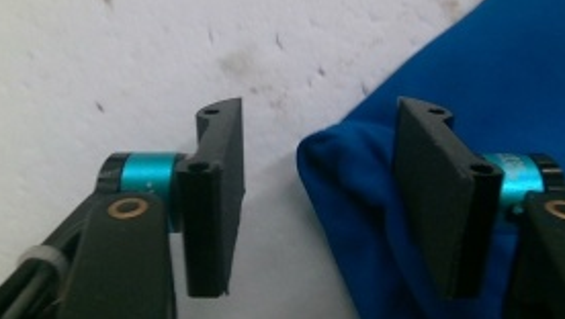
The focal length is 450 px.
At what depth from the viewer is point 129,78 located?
0.417 feet

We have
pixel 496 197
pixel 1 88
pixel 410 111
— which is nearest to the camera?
pixel 496 197

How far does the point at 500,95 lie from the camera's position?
121 mm

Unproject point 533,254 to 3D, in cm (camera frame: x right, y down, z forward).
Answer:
(3.8, 1.4, 6.8)

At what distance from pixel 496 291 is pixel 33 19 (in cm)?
14.4

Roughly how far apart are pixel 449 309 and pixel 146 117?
0.088 meters

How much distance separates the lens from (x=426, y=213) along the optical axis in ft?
0.289

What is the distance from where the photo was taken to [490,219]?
75 millimetres

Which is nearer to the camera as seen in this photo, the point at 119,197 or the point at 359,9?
the point at 119,197

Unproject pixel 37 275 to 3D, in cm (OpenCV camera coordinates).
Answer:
(-3.6, 1.7, 6.5)

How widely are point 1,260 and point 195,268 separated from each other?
5.7 cm

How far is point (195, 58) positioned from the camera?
132mm

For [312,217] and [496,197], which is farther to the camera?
[312,217]

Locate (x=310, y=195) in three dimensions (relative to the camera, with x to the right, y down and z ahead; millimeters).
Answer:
(7, 8, 107)

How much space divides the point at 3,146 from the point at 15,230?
0.079ft

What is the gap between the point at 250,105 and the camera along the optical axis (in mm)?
126

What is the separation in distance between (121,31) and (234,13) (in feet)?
0.116

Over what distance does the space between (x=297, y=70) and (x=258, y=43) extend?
0.015m

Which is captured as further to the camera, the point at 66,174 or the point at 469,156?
the point at 66,174

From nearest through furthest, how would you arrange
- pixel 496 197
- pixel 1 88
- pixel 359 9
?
pixel 496 197 < pixel 1 88 < pixel 359 9

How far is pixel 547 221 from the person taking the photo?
0.227ft

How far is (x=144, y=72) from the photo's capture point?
128mm

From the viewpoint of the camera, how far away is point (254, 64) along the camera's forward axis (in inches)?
5.21
